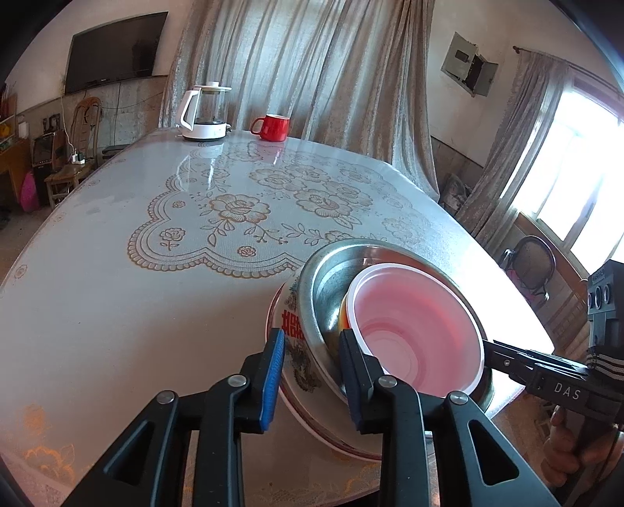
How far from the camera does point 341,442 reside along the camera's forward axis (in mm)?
111

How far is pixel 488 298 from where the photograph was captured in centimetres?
35.8

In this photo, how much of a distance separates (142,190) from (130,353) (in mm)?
289

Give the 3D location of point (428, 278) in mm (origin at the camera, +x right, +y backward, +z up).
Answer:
(99, -183, -5)

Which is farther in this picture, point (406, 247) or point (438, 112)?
point (438, 112)

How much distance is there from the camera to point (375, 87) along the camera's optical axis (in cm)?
139.9

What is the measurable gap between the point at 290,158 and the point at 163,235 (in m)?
0.447

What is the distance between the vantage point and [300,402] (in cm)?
12.3

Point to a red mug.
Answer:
(273, 127)

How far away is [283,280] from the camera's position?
250mm

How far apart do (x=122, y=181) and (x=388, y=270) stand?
1.490ft

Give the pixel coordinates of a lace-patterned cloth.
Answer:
(242,211)

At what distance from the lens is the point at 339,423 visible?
11.8 centimetres

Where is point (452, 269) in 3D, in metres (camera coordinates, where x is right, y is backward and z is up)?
(0.263, -0.389, 0.005)

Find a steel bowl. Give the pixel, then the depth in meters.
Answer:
(332, 281), 0.183 meters

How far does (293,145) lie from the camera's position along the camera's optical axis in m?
0.712

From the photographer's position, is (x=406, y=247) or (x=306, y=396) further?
(x=406, y=247)

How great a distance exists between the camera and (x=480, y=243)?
6.679ft

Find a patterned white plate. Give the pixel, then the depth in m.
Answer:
(296, 367), 0.142 m

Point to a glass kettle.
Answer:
(205, 111)

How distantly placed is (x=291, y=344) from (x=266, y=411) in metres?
0.084

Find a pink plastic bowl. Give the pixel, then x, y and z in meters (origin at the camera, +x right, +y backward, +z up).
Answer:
[417,332], at (0.093, -0.187, -0.051)

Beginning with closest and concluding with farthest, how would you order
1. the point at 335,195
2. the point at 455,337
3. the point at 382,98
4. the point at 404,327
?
1. the point at 455,337
2. the point at 404,327
3. the point at 335,195
4. the point at 382,98
